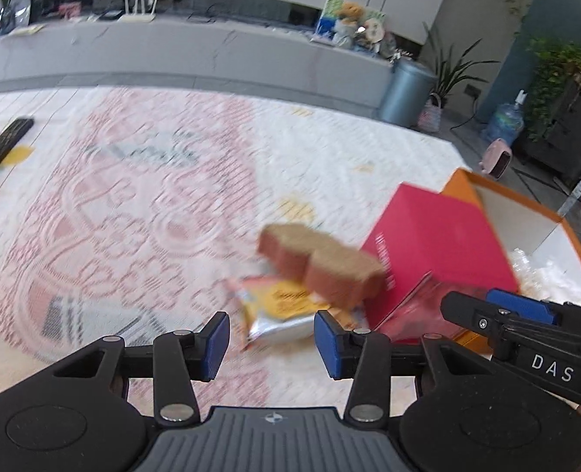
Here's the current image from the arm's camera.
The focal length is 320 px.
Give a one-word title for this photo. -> Tabletop
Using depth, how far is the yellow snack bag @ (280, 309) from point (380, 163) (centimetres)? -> 38.4 cm.
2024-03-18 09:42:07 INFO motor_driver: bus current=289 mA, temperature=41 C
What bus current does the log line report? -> 289 mA
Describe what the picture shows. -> A black gripper with blue-grey fingers reaches over a table with a faded red and white patterned cloth, where brown blocks, a yellow and white packet, a dark pink box-like object and an orange-brown box with plastic inside are gathered.
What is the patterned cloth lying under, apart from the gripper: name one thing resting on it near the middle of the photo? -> A yellow and white packet
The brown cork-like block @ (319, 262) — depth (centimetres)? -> 27.3 cm.
